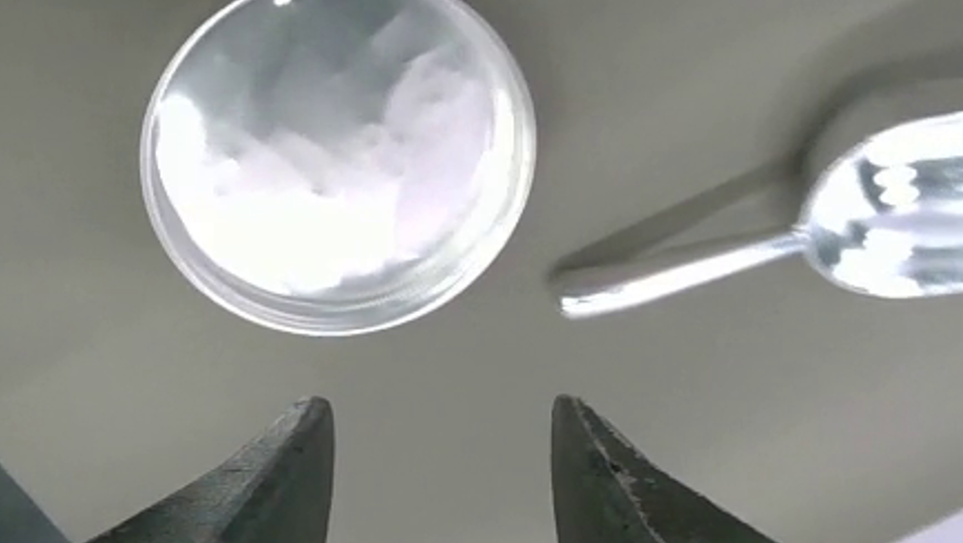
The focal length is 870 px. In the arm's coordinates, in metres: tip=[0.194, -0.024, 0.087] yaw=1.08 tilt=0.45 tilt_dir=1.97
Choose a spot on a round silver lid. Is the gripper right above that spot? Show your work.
Round silver lid: at (341, 132)
Going straight down, the gripper lands at: (352, 226)
Offset right in the image ≈ -0.001 m
Offset up in the image ≈ 0.025 m
Image right, in the arm's axes = (cos(yaw), sin(yaw)) = (cos(1.08), sin(1.08)) = (0.471, 0.882)
Image up, in the arm's axes = (-sin(yaw), cos(yaw)) = (-0.882, 0.471)
Move = offset right * image right + offset up * image up = -0.001 * (0.471, 0.882) + 0.025 * (-0.882, 0.471) = (-0.023, 0.011) m
New position = tip + move = (0.194, -0.024) + (-0.023, 0.011) = (0.171, -0.013) m
Distance to move = sqrt((-0.023)^2 + 0.011^2) = 0.025 m
Lined up (within 0.02 m)? 0.025 >= 0.02, so no
